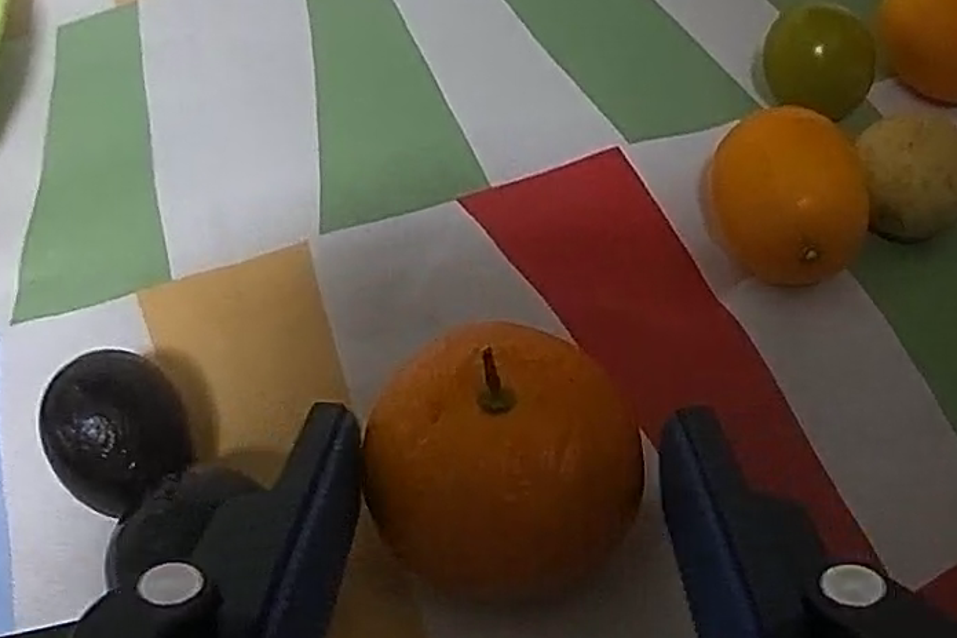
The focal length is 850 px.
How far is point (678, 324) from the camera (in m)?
0.155
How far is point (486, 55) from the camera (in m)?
0.210
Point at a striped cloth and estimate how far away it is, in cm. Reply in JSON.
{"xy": [384, 48], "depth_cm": 21.3}
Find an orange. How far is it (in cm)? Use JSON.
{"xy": [500, 441], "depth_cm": 10.3}
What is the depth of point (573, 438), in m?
0.105
